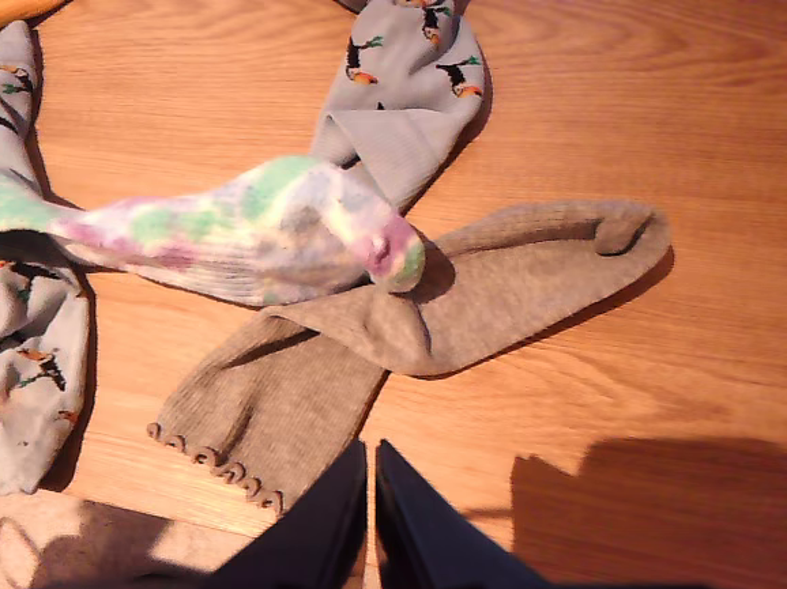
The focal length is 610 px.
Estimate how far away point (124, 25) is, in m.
0.369
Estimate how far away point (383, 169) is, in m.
0.300
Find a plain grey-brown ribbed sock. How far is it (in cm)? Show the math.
Position in the image: (279, 397)
Edges: (195, 461), (591, 201)
Size in pixels = sqrt((591 - 195)**2 + (461 - 201)**2) = 474 px
Real size ~ 20.2 cm
Depth = focal length * real size / size in pixels = 610 * 20.2 / 474 = 26.0 cm
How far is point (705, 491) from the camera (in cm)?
24.9
